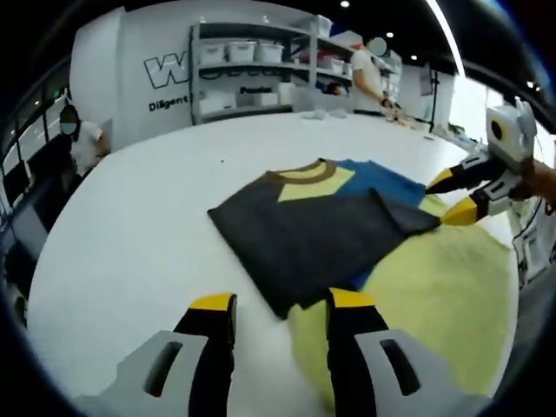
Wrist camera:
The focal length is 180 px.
The depth of the spot at 377,195 is 247 mm.
Between the spot at 384,200 and the T-shirt located at 304,221, the one more in the foreground is the T-shirt located at 304,221.
Between the spot at 377,195 and the white table located at 147,217, the distance is 334 mm.
Relative to the camera, the white table located at 147,217 sits at a depth of 209 mm.
As for the spot at 336,245 and the spot at 195,181, the farther away is the spot at 195,181.
Depth comparison of the spot at 364,138 and the spot at 400,209: the farther is the spot at 364,138.
The spot at 213,196 appears at a camera distance of 250 mm.
